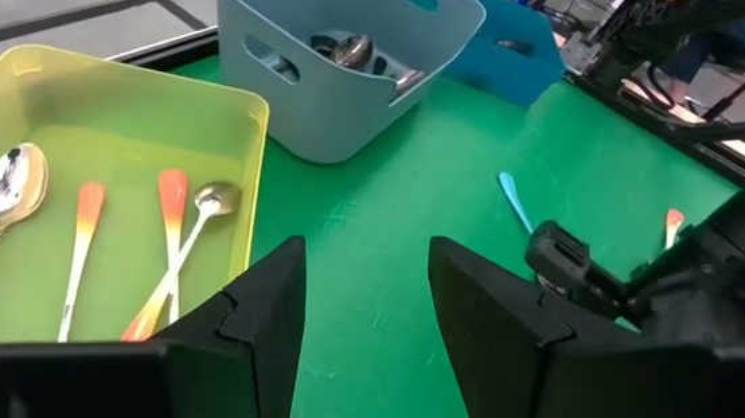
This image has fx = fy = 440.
the orange-handled spoon at (x=92, y=191) lateral displacement: left 18 cm
Euclidean distance to the yellow bin at (x=123, y=121) from fingertips: 31 cm
fingertip plane to the shiny spoon bowl at (x=20, y=171): 18 cm
camera depth of the plain metal spoon at (x=218, y=195): 34 cm
the plain metal spoon at (x=218, y=195) lateral side: left
the shiny spoon bowl at (x=20, y=171) side-to-side offset: left 22 cm
